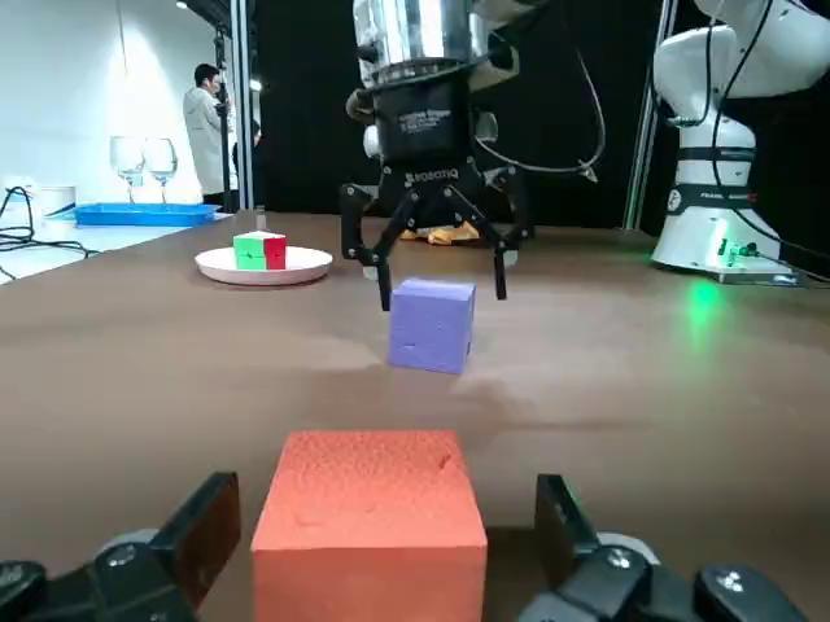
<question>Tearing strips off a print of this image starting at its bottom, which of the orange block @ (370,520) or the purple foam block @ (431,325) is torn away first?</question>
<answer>the orange block</answer>
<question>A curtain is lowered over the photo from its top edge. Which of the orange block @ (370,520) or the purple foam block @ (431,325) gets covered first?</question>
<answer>the purple foam block</answer>
